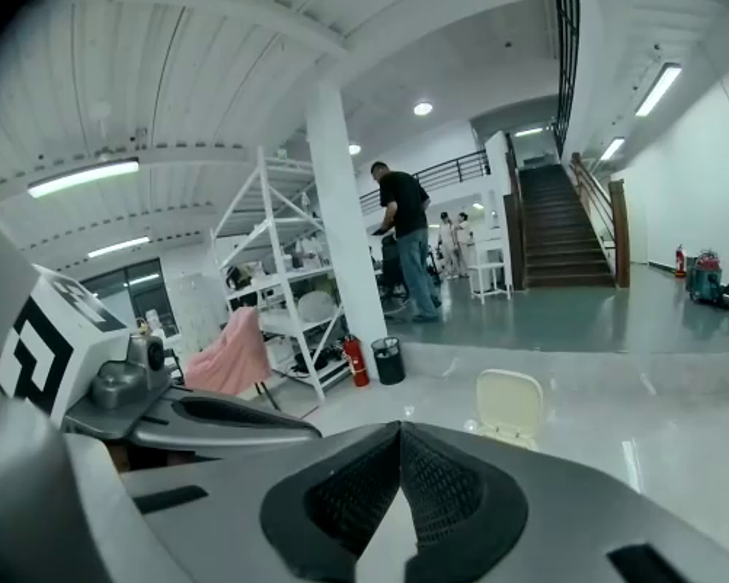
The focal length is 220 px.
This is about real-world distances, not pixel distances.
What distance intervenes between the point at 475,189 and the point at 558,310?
18.897 ft

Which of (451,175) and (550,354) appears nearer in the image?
(550,354)

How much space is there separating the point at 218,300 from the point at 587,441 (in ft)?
22.63

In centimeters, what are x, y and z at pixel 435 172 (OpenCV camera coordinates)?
(219.5, -397.2, 660.8)

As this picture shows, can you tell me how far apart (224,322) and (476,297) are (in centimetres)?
594.5

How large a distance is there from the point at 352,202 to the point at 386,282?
2044 mm

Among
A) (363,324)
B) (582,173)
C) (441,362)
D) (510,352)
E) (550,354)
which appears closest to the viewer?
(550,354)

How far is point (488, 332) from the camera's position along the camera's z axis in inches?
57.69

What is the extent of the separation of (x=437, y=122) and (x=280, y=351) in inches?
313.63

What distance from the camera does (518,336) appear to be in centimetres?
125.9

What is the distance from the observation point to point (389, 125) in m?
6.47

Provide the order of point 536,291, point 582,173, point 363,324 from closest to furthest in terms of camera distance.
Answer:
point 363,324 < point 536,291 < point 582,173

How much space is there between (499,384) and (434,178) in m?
7.74

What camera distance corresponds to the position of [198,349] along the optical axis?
4880mm

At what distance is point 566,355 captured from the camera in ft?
2.92

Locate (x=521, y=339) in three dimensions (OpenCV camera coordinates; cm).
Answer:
(104.5, 30.4, 121.2)

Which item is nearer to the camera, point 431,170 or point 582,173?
point 582,173

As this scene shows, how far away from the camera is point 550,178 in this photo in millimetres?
3909

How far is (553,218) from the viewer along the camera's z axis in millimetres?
2944

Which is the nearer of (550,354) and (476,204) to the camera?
(550,354)

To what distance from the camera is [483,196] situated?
5.80 meters

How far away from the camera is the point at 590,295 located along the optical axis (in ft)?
5.18

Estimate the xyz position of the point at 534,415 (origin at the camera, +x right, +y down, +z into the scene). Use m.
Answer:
(0.439, 0.319, 0.411)
